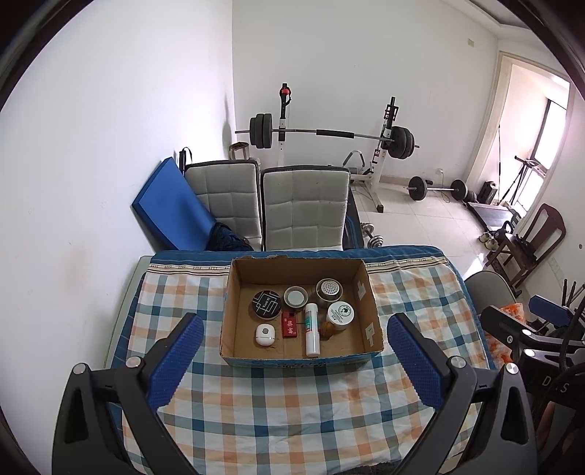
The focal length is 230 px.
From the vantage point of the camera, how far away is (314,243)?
1136mm

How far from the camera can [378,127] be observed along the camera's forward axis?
6.502 ft

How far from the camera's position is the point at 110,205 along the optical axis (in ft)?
1.668

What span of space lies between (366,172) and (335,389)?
2.316 meters

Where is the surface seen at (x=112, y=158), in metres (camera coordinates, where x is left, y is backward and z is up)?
(0.552, -0.476, 0.274)

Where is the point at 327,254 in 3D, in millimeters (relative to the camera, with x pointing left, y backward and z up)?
(-107, -708, -17)

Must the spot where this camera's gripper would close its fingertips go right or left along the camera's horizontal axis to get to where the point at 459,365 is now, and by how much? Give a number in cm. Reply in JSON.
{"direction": "right", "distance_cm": 6.7}

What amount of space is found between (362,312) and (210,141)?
1451mm

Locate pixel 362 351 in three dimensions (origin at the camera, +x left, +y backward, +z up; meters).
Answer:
(-0.170, -0.493, -0.252)

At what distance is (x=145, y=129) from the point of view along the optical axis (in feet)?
2.026

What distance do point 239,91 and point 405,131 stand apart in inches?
62.52

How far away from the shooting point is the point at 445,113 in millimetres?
1751

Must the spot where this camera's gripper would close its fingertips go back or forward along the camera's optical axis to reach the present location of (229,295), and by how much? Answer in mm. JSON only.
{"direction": "forward", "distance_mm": 359}

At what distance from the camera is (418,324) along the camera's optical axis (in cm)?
54.1

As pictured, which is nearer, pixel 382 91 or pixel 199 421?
pixel 199 421

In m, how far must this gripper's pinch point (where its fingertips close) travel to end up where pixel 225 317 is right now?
0.359

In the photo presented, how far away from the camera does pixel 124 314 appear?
0.526m

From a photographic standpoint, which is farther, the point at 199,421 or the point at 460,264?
the point at 460,264

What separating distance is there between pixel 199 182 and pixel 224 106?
104.9cm

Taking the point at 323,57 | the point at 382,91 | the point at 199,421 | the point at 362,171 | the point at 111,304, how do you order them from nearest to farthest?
the point at 199,421 < the point at 111,304 < the point at 323,57 < the point at 382,91 < the point at 362,171

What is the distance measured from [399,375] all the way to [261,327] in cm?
36.7

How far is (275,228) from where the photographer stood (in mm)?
1053

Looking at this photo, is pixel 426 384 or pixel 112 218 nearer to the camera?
pixel 426 384

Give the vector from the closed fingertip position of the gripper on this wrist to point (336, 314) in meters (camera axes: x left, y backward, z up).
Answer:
(-0.105, -0.394, -0.126)

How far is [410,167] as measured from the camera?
7.674 feet

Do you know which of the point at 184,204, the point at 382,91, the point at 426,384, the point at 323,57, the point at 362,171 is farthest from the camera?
the point at 362,171

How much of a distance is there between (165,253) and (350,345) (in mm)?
638
